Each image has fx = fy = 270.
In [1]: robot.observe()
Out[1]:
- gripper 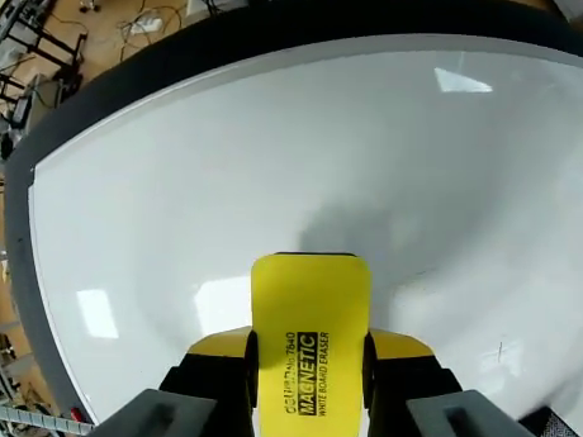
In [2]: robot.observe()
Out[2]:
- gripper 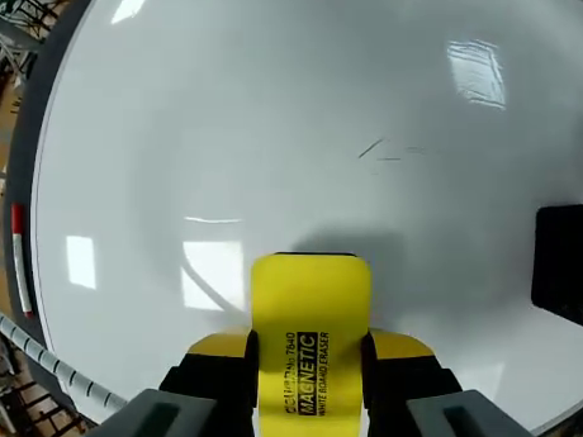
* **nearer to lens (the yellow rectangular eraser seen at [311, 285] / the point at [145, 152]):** The yellow rectangular eraser seen at [311, 285].
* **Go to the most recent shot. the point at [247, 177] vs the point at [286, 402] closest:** The point at [286, 402].
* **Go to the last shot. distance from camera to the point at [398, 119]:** 14.4 cm.
